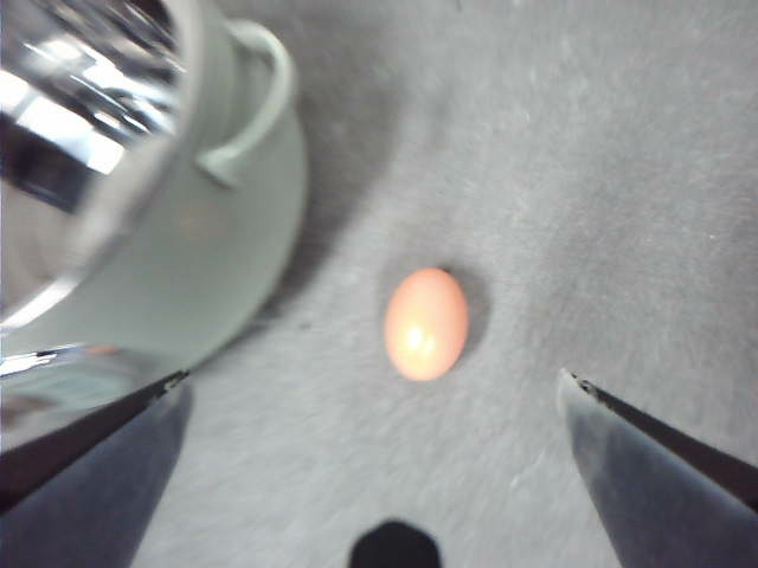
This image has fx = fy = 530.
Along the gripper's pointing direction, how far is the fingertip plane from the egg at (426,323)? Roughly 12.7 cm
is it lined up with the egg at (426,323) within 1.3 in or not No
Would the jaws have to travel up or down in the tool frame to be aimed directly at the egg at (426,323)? Down
